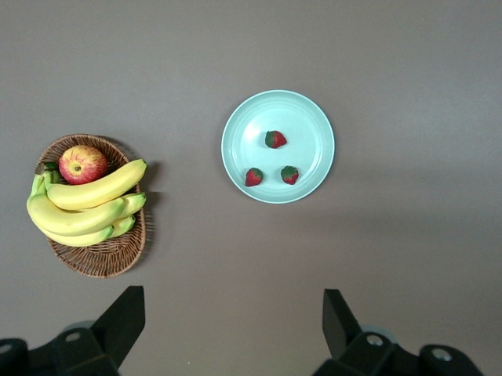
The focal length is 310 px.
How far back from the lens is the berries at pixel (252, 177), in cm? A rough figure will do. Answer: Approximately 54 cm.
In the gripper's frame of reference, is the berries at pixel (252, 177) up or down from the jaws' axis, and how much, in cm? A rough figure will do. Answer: 5 cm up.
